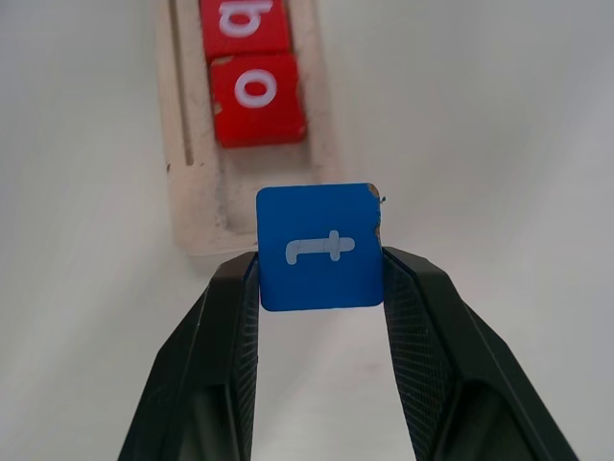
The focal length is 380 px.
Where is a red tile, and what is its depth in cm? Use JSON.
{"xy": [256, 105], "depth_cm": 13.4}
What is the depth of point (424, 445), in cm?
6.8
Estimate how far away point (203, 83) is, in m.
0.14
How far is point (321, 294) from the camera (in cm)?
9.3
